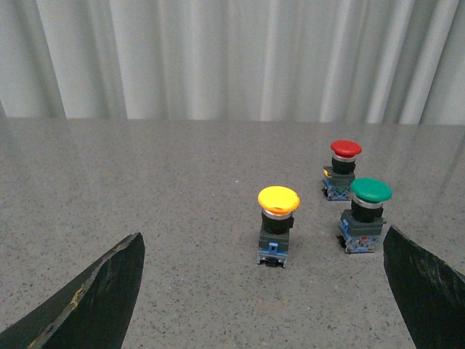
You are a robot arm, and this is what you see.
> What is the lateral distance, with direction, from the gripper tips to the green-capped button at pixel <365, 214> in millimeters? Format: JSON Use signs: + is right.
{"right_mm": 121}
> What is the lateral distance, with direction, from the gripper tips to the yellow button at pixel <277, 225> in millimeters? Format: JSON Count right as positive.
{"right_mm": 32}
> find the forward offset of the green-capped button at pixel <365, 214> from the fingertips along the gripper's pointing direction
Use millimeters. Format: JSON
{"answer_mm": 150}
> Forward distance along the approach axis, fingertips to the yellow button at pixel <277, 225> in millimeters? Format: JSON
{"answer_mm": 130}
